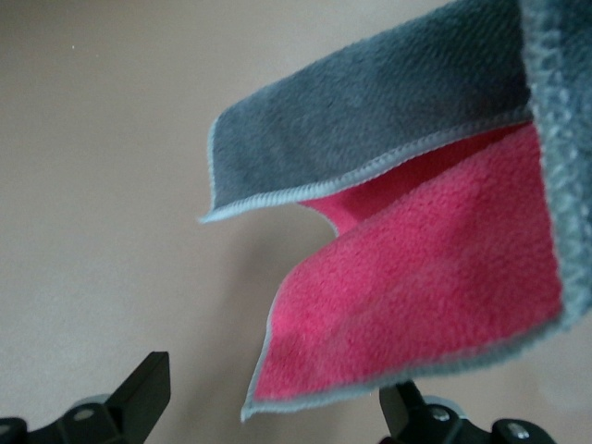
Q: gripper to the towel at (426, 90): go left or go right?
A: right
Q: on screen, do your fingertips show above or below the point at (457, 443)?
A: above
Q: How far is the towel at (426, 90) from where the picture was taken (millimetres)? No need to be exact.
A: 121
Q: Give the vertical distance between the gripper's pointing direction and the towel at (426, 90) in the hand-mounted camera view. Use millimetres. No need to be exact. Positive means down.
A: -112
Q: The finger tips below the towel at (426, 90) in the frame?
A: yes
